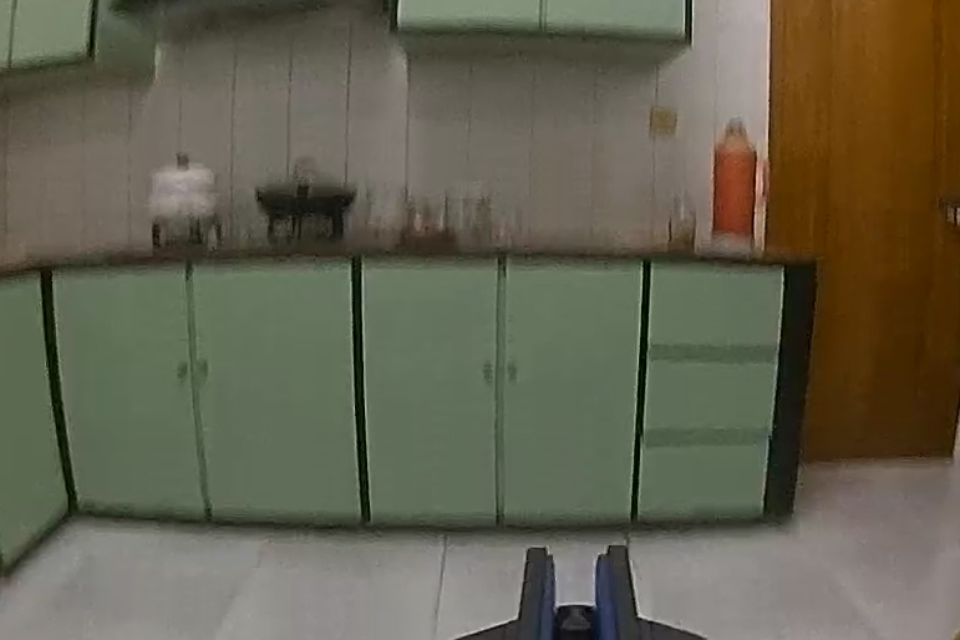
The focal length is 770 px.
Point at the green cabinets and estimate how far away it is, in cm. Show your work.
Position in the image: (450, 385)
Edge pixels: (427, 524), (430, 260)
Size in pixels = √((430 − 427)² + (524 − 260)²) = 264 px
Real size ≈ 71.4 cm
Distance = focal length × real size ÷ size in pixels = 770 × 71.4 ÷ 264 = 208.3 cm
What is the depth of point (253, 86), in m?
2.210
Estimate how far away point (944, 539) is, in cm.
205.9
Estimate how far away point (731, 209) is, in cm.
207.7
